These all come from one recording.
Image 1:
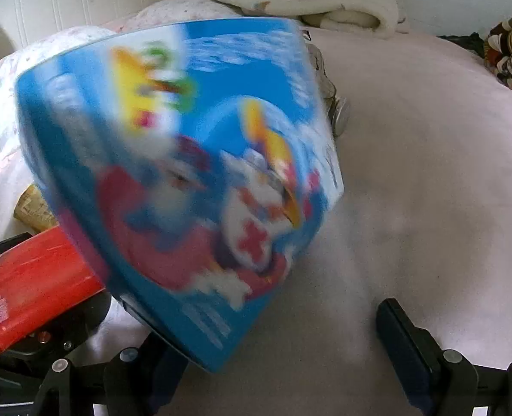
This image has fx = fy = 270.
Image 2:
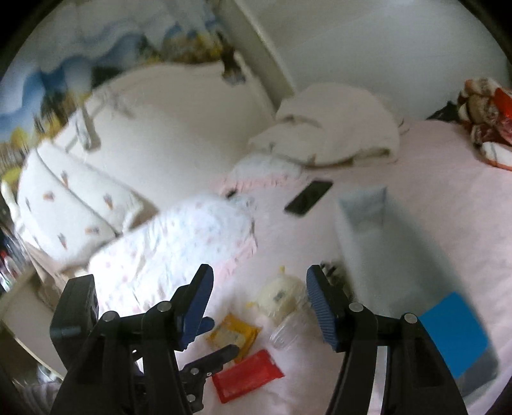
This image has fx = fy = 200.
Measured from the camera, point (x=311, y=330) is 10.3 inches away.
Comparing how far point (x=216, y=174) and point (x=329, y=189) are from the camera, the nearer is point (x=329, y=189).
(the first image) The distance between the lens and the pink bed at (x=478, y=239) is 4.5 inches.
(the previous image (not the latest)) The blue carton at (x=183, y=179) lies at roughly 2.6 inches from the camera.
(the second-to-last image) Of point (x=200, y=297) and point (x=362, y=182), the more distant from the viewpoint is point (x=362, y=182).
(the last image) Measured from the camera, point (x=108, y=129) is 21.2 inches away.
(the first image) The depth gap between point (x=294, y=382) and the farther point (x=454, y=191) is 2.2 inches.
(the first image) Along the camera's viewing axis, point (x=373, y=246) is 4.8 inches out.
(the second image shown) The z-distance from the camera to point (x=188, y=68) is 29.1 inches.
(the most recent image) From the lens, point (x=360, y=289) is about 7.1 inches away.
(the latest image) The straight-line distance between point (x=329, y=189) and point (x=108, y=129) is 32.9 inches.
